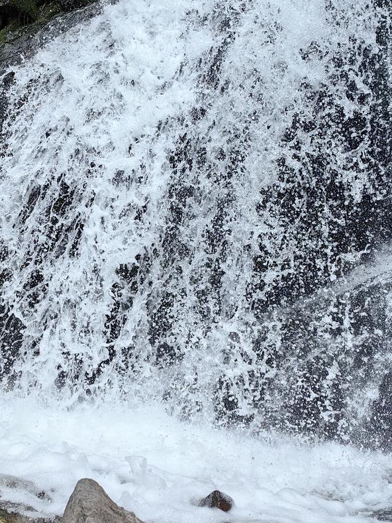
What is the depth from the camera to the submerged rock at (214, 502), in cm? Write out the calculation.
Edges: (199, 500), (232, 508)
True span across the line of sight ≈ 24.9 cm
Span in pixels = √((232 − 199)² + (508 − 500)²) = 34 px
Focal length ≈ 530 px
Depth = focal length × true span ÷ span in pixels = 530 × 24.9 ÷ 34 = 388.1 cm
